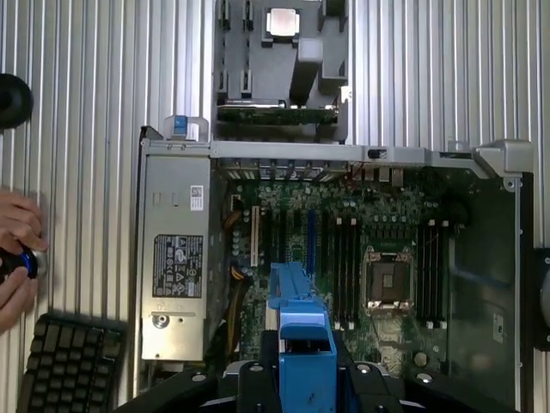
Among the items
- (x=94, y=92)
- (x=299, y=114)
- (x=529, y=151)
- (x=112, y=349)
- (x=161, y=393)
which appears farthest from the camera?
(x=94, y=92)

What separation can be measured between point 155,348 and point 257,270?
18.4 centimetres

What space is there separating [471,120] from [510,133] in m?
0.067

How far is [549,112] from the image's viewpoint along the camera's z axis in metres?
0.532

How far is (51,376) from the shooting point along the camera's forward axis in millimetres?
470

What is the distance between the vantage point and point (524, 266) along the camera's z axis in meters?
0.358

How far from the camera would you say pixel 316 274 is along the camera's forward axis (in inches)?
19.48

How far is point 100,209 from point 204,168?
9.97 inches

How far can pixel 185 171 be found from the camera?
1.141 feet

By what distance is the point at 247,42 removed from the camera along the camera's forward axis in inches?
20.21

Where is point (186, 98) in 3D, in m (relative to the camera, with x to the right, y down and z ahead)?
(-0.134, -0.171, 0.516)

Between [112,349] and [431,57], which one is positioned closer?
[112,349]

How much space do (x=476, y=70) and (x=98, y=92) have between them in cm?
59.3

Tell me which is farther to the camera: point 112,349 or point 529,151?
point 112,349

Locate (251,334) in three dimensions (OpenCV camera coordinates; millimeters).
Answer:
(-33, 180, 491)

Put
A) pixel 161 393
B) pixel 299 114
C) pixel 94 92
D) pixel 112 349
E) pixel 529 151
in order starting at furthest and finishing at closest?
pixel 94 92 > pixel 112 349 > pixel 299 114 > pixel 529 151 > pixel 161 393

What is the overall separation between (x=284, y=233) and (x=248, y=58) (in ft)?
0.888

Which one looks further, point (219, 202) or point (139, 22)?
point (139, 22)

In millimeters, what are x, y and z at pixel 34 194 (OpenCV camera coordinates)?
(-364, -25, 508)

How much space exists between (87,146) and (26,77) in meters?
0.144

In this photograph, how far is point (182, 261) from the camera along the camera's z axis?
346 millimetres

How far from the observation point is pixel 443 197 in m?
0.500

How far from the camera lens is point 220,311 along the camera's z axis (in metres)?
0.427
